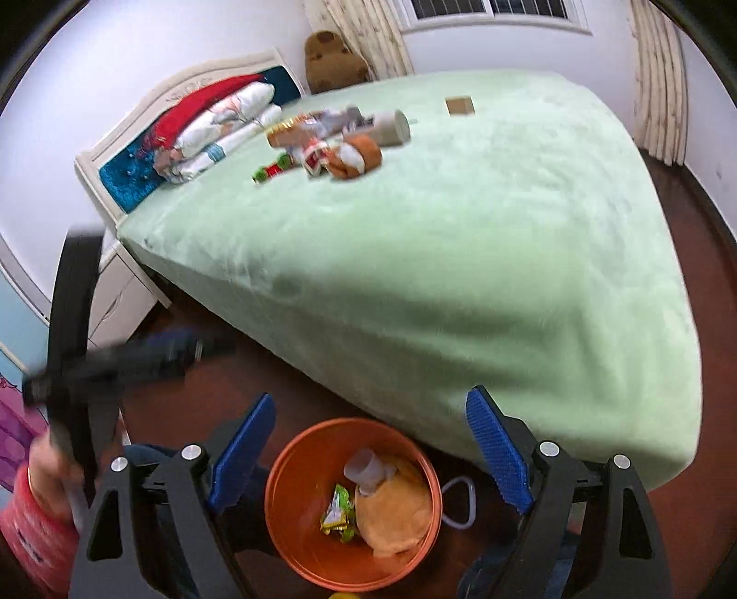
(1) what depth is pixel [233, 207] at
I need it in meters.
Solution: 0.348 meters
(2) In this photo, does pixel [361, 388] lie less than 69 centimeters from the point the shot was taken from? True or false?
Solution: true
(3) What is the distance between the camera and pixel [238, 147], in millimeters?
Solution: 1063 millimeters
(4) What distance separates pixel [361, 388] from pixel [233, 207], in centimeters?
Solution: 30.4 centimeters
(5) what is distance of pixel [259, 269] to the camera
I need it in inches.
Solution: 10.3 inches
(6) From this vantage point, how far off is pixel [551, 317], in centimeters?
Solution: 13.1 centimeters
